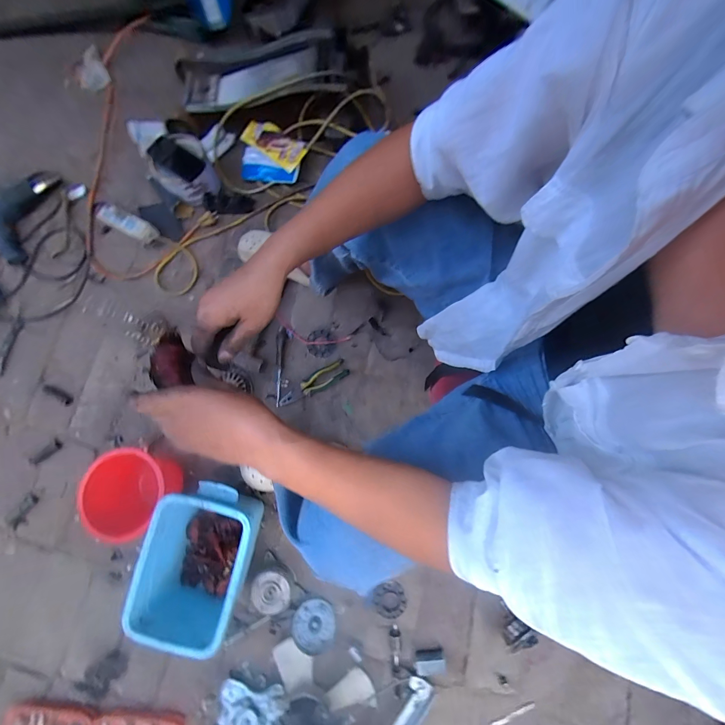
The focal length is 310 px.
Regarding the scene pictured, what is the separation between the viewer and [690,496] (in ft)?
0.549

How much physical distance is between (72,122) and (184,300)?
31.88 inches

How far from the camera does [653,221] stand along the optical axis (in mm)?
164

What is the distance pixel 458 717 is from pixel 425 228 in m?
1.012

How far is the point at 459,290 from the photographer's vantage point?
47.4cm

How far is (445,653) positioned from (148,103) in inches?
70.50

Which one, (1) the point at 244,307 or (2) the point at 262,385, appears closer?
(1) the point at 244,307

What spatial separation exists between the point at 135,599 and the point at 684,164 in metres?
0.908

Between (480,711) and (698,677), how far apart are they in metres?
0.825

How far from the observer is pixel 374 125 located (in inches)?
35.92

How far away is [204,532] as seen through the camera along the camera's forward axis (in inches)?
28.26

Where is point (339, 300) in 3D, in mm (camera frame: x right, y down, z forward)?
(-63, -170, 861)

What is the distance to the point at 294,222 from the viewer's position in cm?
32.4

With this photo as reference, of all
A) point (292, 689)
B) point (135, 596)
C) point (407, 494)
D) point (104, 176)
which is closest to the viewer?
point (407, 494)

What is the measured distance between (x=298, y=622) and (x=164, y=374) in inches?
27.58

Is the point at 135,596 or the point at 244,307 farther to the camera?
the point at 135,596

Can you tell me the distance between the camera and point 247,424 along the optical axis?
28.4cm

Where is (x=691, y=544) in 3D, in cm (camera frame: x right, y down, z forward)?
(16.3, 9.0, 15.5)

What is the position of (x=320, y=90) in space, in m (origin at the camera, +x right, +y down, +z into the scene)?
(-0.109, -0.706, 0.814)

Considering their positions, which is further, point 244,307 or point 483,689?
point 483,689

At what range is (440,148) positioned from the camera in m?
0.303

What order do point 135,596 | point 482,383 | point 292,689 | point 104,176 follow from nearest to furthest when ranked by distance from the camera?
point 482,383 < point 135,596 < point 292,689 < point 104,176

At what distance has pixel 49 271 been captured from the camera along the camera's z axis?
86.6 centimetres
